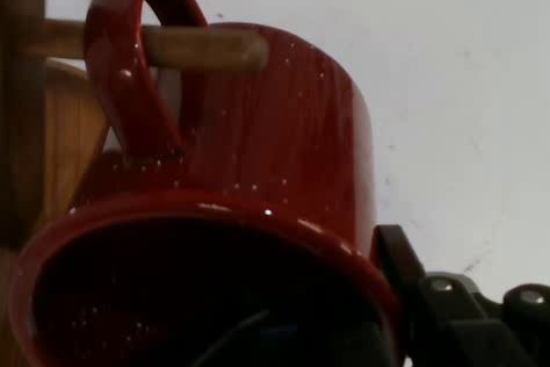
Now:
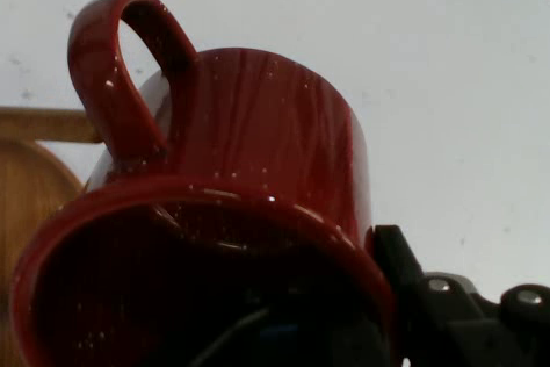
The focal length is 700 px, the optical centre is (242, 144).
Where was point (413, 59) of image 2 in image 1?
[520, 17]
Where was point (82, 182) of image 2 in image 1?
hidden
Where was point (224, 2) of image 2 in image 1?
out of view
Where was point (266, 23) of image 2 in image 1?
out of view
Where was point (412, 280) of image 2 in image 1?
on the gripper
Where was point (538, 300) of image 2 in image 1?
on the gripper
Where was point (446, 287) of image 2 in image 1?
on the gripper
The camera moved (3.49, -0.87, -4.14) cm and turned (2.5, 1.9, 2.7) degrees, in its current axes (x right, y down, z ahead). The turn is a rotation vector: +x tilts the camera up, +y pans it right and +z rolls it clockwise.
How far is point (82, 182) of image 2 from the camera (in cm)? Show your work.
In image 1: hidden, so can't triangulate
Depth by eye ≈ 37.7 cm
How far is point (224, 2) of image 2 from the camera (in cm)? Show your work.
In image 1: out of view, so can't triangulate
Depth by eye ≈ 47.9 cm
